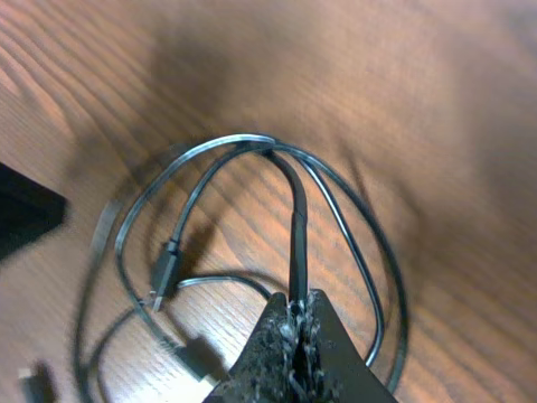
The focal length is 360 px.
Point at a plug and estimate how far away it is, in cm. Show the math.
Position in the image: (163, 275)
Opposite edges: (163, 298), (167, 242)
Apparent size = √((167 - 163)² + (298 - 242)²) = 56 px
True size ≈ 3.3 cm
Distance from the camera = focal length · true size / apparent size = 360 · 3.3 / 56 = 21.2 cm
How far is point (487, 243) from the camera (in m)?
0.207
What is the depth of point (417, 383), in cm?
19.1
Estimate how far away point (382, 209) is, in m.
0.219
